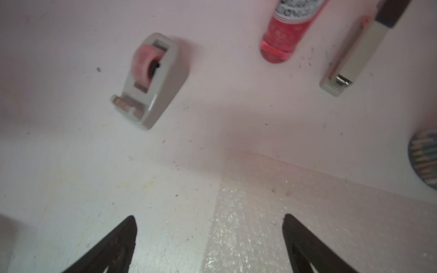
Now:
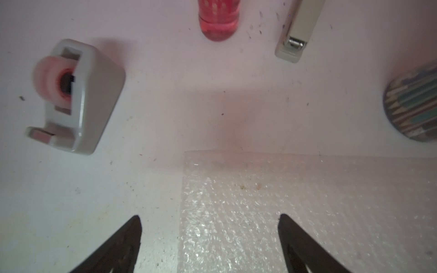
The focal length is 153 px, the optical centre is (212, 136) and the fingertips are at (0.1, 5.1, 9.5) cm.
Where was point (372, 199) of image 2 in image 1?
[388, 229]
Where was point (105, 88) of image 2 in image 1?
[175, 79]
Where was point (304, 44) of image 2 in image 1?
[349, 83]
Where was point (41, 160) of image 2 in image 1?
[105, 125]
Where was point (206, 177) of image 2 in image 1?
[244, 174]
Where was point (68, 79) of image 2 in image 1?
[155, 65]
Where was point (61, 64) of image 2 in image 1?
[155, 52]
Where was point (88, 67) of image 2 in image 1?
[172, 59]
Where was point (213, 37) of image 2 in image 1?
[269, 58]
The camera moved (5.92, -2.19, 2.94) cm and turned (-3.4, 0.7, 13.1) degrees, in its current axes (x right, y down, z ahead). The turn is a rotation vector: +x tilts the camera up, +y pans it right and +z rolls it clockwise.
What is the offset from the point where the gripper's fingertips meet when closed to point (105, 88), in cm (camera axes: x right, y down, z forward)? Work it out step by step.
Same point in image 1: (175, 79)
Lens distortion: small
Corrected for the turn = (175, 79) rotated by (3.4, -0.7, -13.1) degrees = (159, 79)
Parallax in x = 159 − 105 = 54 px
Pixels from centre = 159 − 212 = -53 px
Depth = (focal length × move right − pixels from centre × move ahead) ÷ parallax = (153 × 5.92 − (-53) × 2.94) ÷ 54 = (905.76 − (-155.82)) ÷ 54 = 1061.58 ÷ 54 = 19.7 cm
Right of the camera ≈ -13.8 cm
Down from the camera ≈ -5.7 cm
From the fingertips = (right, down, depth) − fingertips = (-13.8, -5.7, 19.7) − (0.1, 5.1, 9.5) = (-13.9, -10.8, 10.2) cm
Between the fingers? no
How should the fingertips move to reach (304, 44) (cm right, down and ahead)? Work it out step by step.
Same point in image 1: (349, 83)
Lens distortion: small
Corrected for the turn = (349, 83) rotated by (3.4, -0.7, -13.1) degrees = (333, 43)
Parallax in x = 333 − 304 = 29 px
Pixels from centre = 333 − 212 = 121 px
Depth = (focal length × move right − pixels from centre × move ahead) ÷ parallax = (153 × 5.92 − 121 × 2.94) ÷ 29 = (905.76 − 355.74) ÷ 29 = 550.02 ÷ 29 = 19.0 cm
Right of the camera ≈ 11.4 cm
Down from the camera ≈ -10.7 cm
From the fingertips = (right, down, depth) − fingertips = (11.4, -10.7, 19.0) − (0.1, 5.1, 9.5) = (11.3, -15.8, 9.5) cm
Between the fingers? no
